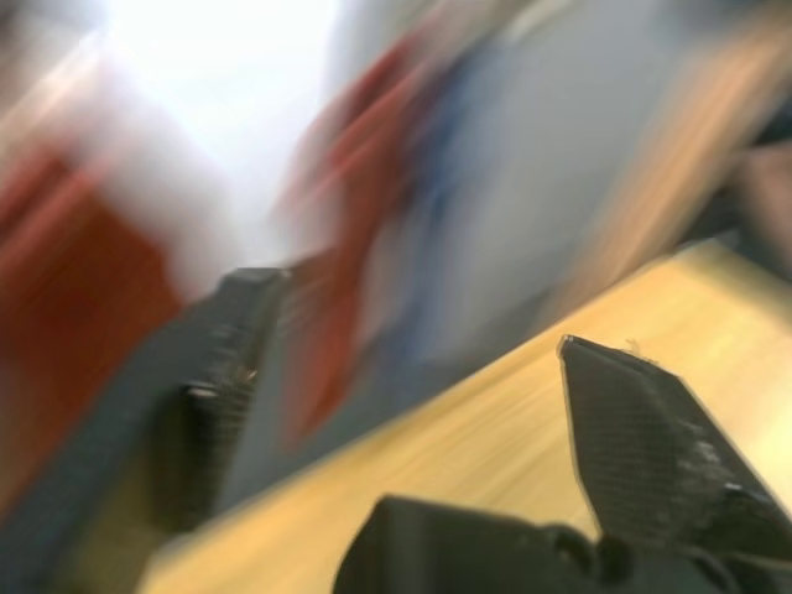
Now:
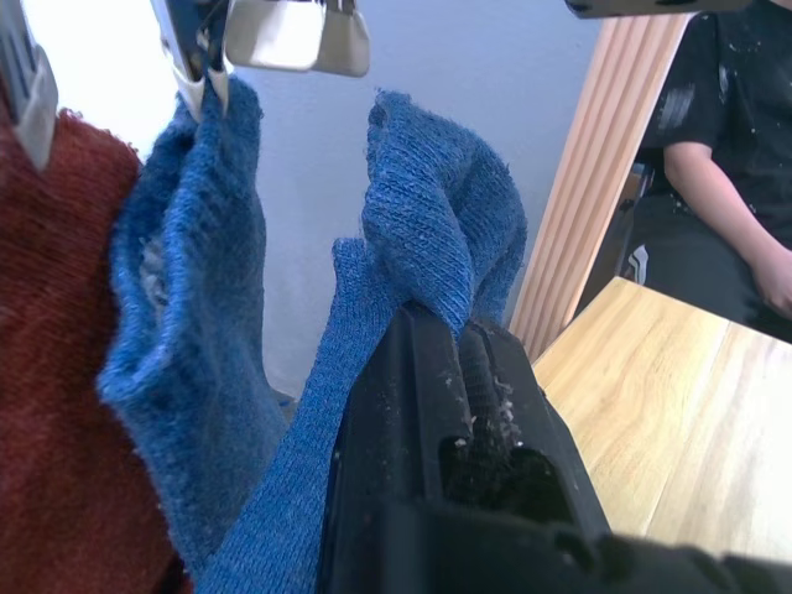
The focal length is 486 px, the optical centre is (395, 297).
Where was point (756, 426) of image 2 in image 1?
out of view
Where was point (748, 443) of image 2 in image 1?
out of view
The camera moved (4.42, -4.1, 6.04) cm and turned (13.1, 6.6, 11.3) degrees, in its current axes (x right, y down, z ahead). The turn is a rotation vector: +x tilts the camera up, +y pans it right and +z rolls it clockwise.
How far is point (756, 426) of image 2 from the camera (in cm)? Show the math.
Same point in image 1: out of view, so can't triangulate
Depth ≈ 27.7 cm
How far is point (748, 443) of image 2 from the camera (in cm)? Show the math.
Same point in image 1: out of view, so can't triangulate
Depth ≈ 26.7 cm
